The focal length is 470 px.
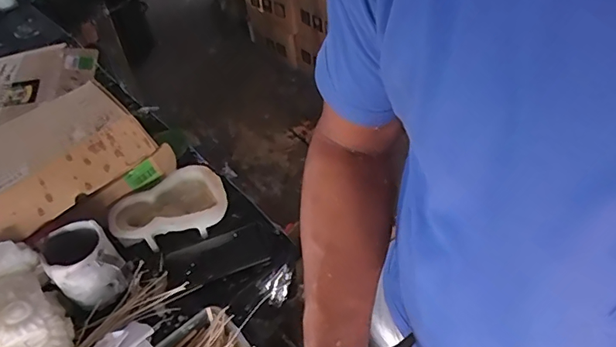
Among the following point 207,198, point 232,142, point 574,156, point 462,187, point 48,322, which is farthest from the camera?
point 232,142

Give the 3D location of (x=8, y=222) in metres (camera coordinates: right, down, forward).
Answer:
(-0.410, 0.067, 0.644)

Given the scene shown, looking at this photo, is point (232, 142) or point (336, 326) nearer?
point (336, 326)

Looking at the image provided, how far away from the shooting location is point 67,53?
3.336 ft

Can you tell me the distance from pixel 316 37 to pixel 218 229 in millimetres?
1480

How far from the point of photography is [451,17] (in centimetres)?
23.2

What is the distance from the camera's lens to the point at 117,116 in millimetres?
720

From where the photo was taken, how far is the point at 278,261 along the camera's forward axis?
71.2cm

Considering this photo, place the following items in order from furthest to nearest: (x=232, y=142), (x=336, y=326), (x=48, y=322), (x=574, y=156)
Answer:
(x=232, y=142) → (x=48, y=322) → (x=336, y=326) → (x=574, y=156)

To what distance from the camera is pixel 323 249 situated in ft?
1.383

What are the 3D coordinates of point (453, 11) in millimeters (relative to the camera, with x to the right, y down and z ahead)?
(71, -79, 230)

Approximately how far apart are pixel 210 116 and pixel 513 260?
1.824 m

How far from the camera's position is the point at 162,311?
0.661 m

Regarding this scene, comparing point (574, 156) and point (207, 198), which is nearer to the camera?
point (574, 156)

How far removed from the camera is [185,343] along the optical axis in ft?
2.042

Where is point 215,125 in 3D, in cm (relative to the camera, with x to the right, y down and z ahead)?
(-38.5, -19.8, 196.2)

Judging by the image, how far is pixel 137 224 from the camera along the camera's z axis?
0.760m

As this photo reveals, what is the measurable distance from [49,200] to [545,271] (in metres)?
0.643

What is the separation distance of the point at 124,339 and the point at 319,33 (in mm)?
1672

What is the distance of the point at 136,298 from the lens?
2.215 ft

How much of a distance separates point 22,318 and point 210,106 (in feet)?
4.997

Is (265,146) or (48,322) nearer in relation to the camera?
(48,322)

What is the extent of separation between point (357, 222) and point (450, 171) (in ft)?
0.581
